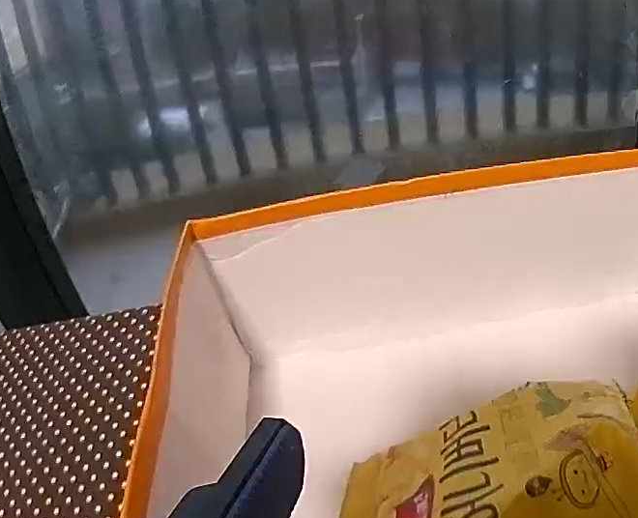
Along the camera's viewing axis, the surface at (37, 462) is 370 millimetres out.
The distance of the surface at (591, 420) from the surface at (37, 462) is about 361 millimetres.
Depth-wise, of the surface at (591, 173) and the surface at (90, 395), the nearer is the surface at (591, 173).
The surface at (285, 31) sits 549 millimetres from the camera.
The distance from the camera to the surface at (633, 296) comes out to 362 millimetres.
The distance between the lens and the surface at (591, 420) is 187 millimetres.
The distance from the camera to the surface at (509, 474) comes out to 186 millimetres.
